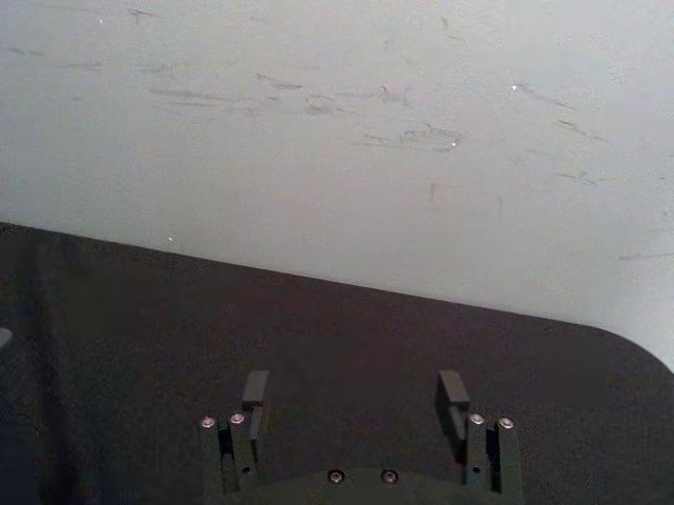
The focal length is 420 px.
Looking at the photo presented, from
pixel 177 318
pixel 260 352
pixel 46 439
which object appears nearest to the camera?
pixel 46 439

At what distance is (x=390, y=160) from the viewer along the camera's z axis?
14.50 inches

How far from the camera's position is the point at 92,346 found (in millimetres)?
296

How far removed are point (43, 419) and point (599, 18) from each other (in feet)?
1.513

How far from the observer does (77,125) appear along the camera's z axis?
0.390 metres

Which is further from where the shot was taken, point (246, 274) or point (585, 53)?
point (246, 274)

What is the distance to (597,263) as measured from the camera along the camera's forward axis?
0.389 meters

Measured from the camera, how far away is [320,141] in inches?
14.49

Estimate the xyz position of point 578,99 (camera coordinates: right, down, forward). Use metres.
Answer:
(0.195, -0.123, 0.328)

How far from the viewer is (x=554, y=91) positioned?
1.076 feet

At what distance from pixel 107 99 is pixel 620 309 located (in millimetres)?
531

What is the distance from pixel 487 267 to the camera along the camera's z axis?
404 mm

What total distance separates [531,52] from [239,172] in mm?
264

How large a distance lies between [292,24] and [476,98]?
16.0 cm

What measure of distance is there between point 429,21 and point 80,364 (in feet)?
1.169

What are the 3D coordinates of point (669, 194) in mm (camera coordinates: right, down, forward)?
(288, -51, 354)

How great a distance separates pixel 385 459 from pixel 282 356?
0.104 meters

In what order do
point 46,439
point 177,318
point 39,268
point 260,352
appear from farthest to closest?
point 39,268
point 177,318
point 260,352
point 46,439

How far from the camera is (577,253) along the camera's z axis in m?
0.387

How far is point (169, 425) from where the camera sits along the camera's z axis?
0.250m

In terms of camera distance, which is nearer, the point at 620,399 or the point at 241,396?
the point at 241,396

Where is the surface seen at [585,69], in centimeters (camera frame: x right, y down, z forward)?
(19.4, -14.2, 31.9)

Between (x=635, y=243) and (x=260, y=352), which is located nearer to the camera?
(x=260, y=352)
